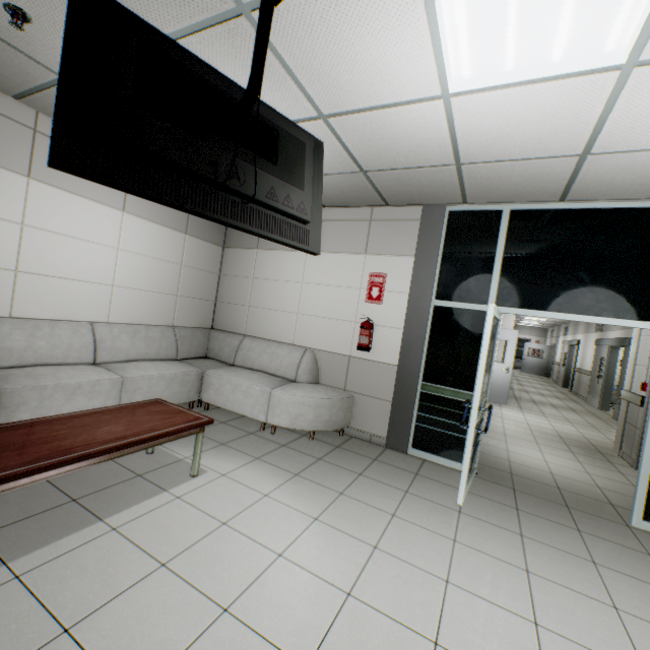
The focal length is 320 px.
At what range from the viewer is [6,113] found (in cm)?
322

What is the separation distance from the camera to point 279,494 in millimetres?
2881

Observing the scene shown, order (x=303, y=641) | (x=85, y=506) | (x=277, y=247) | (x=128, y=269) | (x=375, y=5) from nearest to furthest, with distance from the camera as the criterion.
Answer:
(x=303, y=641) < (x=375, y=5) < (x=85, y=506) < (x=128, y=269) < (x=277, y=247)

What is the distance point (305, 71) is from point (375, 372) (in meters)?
3.44

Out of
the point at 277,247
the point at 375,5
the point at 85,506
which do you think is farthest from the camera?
the point at 277,247

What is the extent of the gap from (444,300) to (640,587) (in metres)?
3.00

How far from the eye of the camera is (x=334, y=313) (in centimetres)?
489

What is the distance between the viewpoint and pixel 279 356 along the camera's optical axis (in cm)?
498

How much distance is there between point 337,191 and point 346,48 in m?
2.28

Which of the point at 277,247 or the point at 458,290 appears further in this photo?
the point at 277,247

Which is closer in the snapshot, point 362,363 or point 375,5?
point 375,5

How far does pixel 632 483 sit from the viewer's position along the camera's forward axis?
14.5 ft

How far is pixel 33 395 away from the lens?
3.00 m

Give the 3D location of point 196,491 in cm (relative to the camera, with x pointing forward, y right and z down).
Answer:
(274, -108, 140)

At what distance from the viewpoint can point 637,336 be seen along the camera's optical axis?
5.68m

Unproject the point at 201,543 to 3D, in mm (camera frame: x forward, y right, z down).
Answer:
(2152, -817, 1449)

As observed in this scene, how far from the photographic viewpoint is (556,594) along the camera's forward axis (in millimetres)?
2180

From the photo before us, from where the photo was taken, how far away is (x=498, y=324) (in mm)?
3910

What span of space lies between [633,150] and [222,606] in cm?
428

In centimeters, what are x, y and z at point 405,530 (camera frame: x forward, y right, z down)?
(263, 65, 166)

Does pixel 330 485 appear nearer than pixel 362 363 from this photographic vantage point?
Yes

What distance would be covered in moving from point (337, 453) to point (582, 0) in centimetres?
408

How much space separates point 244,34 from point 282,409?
3609 mm
